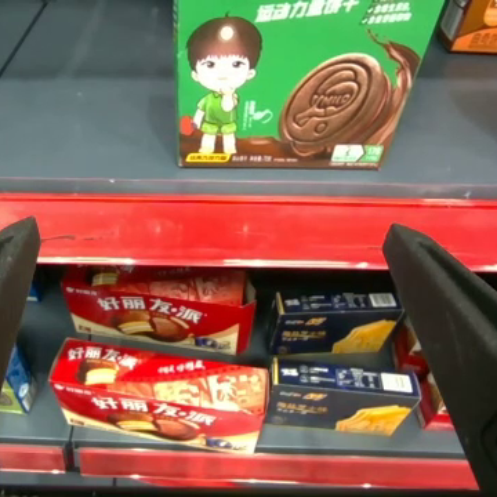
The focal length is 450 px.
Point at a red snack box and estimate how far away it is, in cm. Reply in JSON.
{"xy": [155, 395], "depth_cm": 47.6}
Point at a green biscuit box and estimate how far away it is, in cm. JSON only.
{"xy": [297, 69], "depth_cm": 20.7}
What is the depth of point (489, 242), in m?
0.247
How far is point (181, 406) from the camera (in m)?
0.474
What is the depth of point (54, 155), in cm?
27.0
